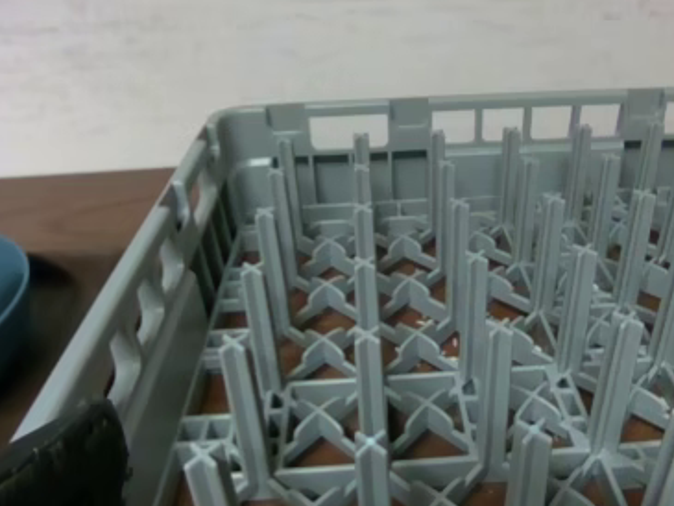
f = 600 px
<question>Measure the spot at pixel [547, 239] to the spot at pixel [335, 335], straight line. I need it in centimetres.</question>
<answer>roughly 13.6 centimetres</answer>
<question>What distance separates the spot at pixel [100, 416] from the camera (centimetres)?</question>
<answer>Depth: 9.7 centimetres.</answer>
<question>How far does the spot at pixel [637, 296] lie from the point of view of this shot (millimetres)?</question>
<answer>Around 373 millimetres.</answer>
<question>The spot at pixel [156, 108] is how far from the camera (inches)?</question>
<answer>Around 23.5 inches.</answer>
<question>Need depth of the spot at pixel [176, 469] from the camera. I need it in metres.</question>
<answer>Depth: 0.292 metres.</answer>
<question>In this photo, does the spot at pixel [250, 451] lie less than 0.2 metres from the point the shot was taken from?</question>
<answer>no</answer>
